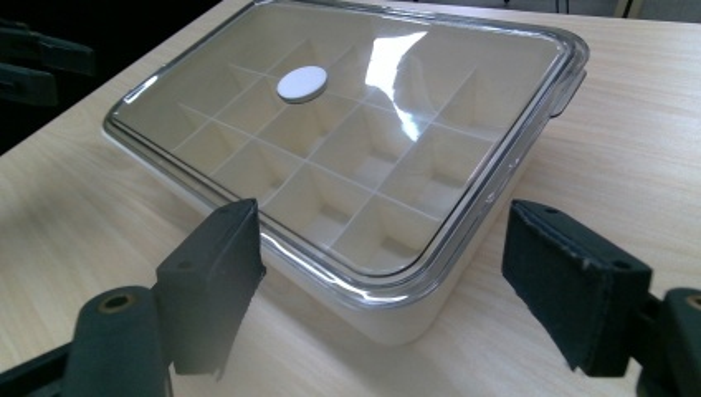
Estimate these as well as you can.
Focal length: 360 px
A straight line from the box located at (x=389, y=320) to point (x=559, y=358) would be 3.6 inches long.
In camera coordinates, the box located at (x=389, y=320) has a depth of 6.3 inches.
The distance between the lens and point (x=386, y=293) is 5.4 inches.
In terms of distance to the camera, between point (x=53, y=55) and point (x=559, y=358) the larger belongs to point (x=53, y=55).
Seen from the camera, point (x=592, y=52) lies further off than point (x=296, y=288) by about 2.7 inches.
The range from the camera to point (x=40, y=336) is 10.6 inches.
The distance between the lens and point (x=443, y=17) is 10.0 inches.
